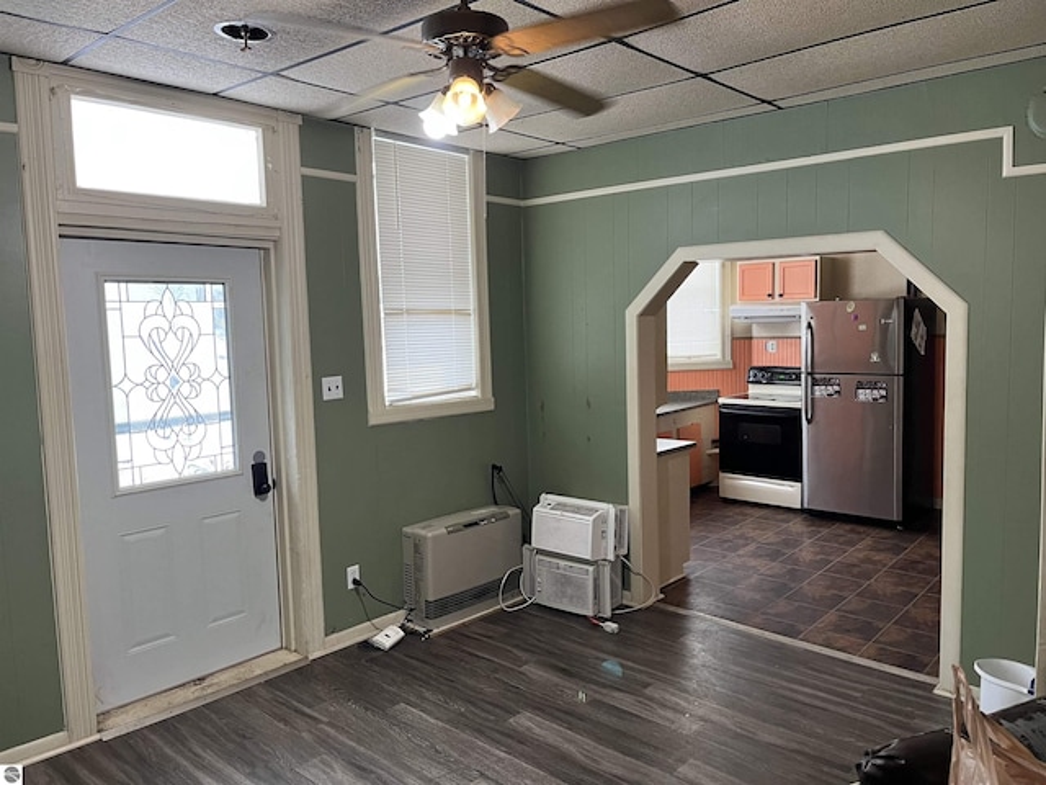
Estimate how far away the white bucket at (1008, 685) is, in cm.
307.6
